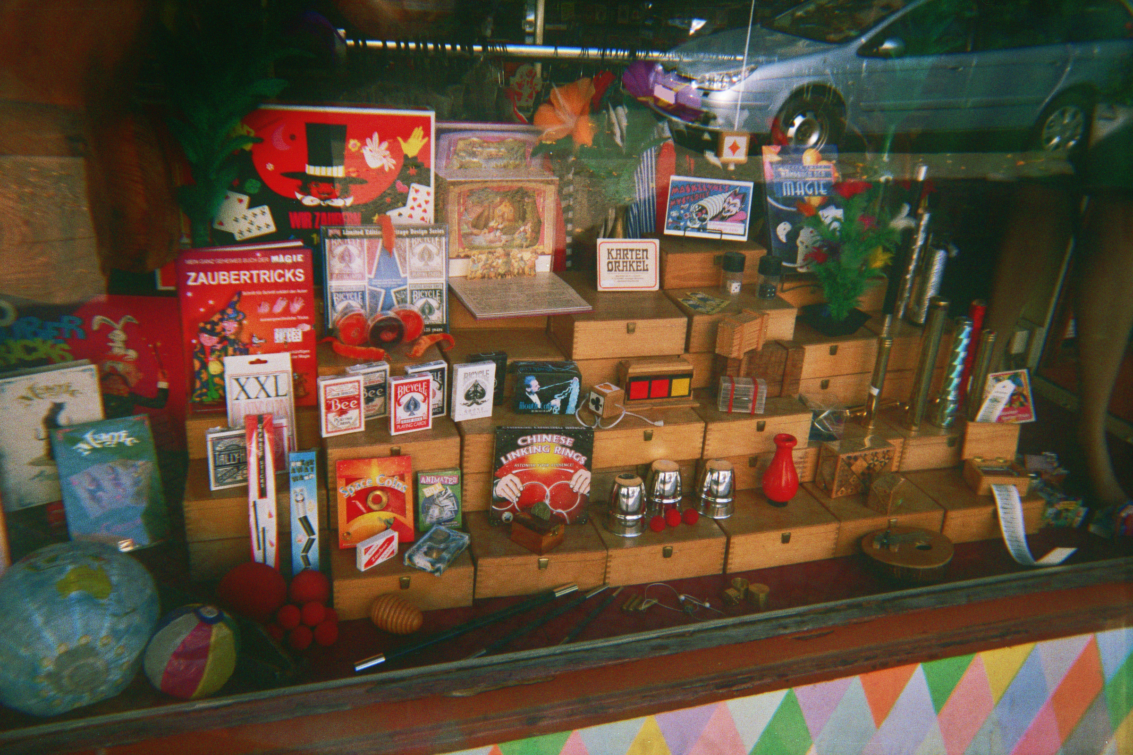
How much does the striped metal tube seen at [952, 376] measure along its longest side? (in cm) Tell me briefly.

That's around 19 centimeters.

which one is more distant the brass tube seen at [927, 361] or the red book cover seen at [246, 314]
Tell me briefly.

The brass tube is the more distant one.

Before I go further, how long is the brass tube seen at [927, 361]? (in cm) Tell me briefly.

Roughly 23 centimeters.

